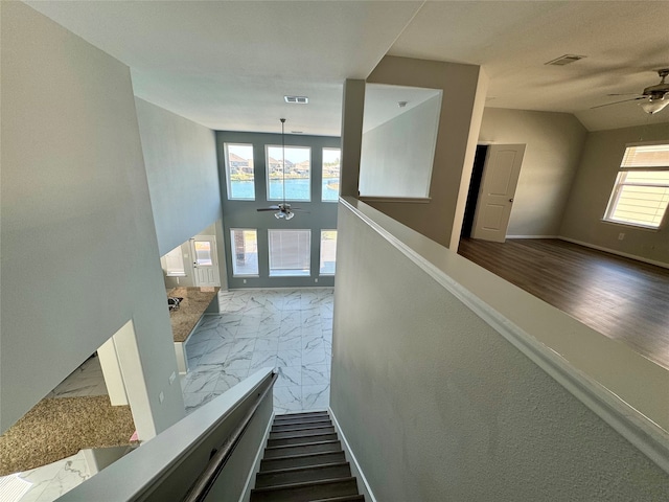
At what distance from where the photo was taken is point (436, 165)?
11.2ft

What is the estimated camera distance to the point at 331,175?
8.41 m

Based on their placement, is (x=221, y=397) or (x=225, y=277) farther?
(x=225, y=277)

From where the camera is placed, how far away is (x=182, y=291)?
7258 millimetres

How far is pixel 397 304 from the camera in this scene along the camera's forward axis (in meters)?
1.31

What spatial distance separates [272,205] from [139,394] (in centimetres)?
637

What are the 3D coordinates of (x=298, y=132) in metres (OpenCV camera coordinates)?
(-1.02, -3.37, 7.25)

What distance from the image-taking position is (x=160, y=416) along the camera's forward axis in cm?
308

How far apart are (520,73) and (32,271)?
5125mm

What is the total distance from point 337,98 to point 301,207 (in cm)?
500

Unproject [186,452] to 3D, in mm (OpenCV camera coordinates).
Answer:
(-618, 841, 1068)

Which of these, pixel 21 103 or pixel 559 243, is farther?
pixel 559 243

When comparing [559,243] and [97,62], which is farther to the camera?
[559,243]

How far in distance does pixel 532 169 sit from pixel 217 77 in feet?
18.6

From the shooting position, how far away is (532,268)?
137 inches

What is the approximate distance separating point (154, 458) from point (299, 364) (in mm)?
5115

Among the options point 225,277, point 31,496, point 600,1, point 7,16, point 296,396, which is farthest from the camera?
point 225,277

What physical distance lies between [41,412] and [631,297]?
742 centimetres

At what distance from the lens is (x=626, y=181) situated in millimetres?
4543

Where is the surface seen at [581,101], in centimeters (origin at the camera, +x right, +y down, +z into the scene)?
(411, -248, 425)

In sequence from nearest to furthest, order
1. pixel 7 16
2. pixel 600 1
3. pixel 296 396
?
pixel 7 16 < pixel 600 1 < pixel 296 396

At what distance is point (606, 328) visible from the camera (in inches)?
81.4

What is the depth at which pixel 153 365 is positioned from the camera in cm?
293
